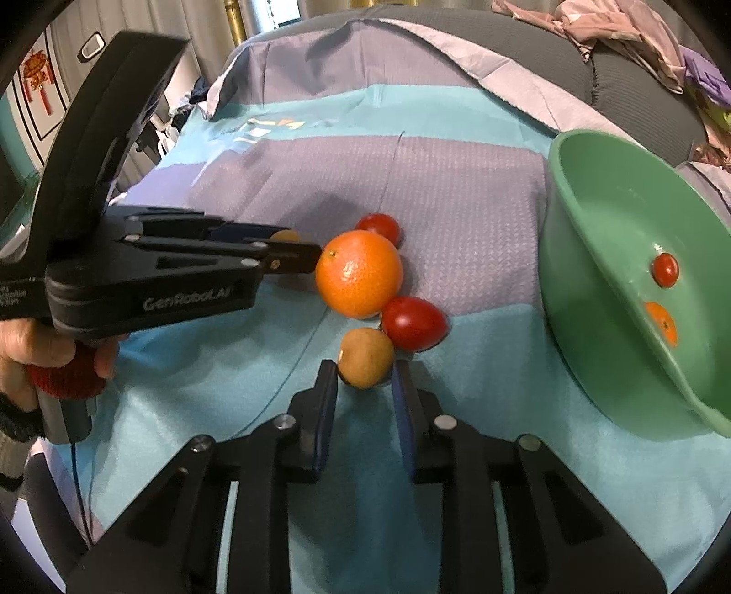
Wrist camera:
How far does the point at (571,225) lie from the point of view of this shot, in cm? -> Roughly 8.4cm
How far does the point at (410,320) lie from the point of view of this shot, in cm? -> Roughly 12.5cm
How far does the point at (158,235) lie from the point of view of this shot, in cm? -> Roughly 12.2cm
How far does the point at (335,509) lie from the point of view of this shot, in cm? -> Roughly 8.5cm
How far does the point at (183,178) lie from the point of view of this shot, in cm? -> Roughly 31.2cm
